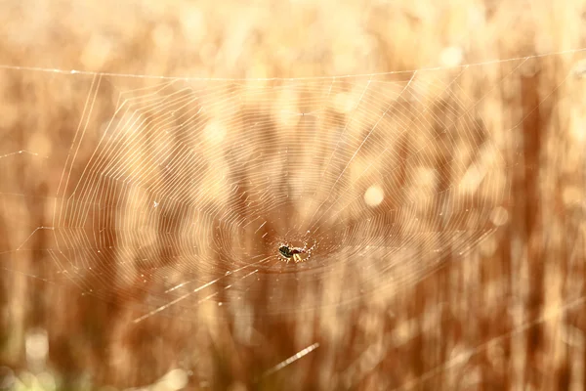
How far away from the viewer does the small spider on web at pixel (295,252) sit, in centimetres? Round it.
30 centimetres.

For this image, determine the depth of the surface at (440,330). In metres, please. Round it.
0.28 metres.

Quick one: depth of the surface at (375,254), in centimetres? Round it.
27 centimetres.

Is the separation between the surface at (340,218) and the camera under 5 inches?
No.

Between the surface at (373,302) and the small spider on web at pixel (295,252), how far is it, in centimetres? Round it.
5 centimetres.

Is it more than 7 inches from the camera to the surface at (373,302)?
Yes.

